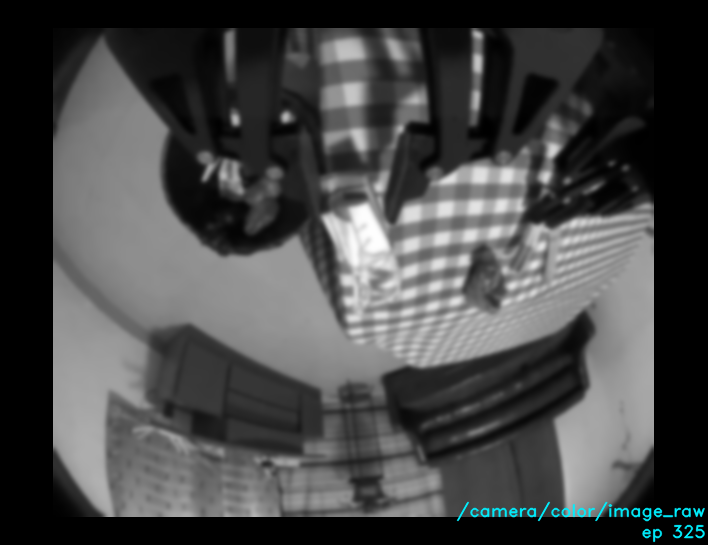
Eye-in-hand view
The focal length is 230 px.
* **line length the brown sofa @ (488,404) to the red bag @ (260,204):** 212.6 cm
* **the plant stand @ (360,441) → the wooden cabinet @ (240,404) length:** 109.5 cm
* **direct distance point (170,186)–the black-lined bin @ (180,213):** 3.7 cm
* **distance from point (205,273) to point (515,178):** 104.5 cm
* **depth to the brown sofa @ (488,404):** 148.3 cm
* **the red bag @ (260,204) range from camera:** 27.2 cm
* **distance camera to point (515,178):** 13.7 cm
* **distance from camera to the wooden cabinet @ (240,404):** 107.8 cm
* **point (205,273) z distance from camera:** 85.0 cm
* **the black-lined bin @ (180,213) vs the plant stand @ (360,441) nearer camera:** The black-lined bin
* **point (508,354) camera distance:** 127.5 cm
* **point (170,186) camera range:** 19.4 cm
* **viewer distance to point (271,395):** 133.3 cm
